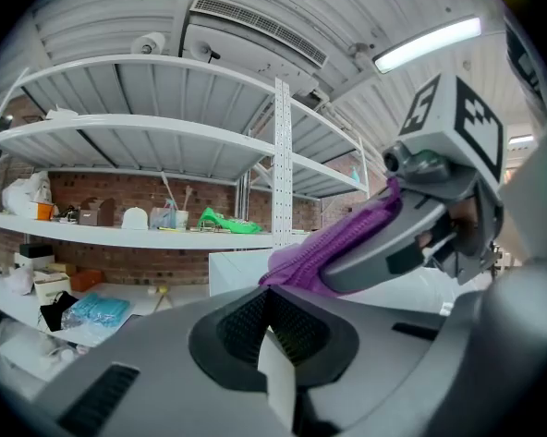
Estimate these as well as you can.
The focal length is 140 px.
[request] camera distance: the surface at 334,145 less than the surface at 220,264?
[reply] no
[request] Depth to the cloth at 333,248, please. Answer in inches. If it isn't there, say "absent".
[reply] 4.1 inches
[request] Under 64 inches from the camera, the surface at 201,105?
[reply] yes
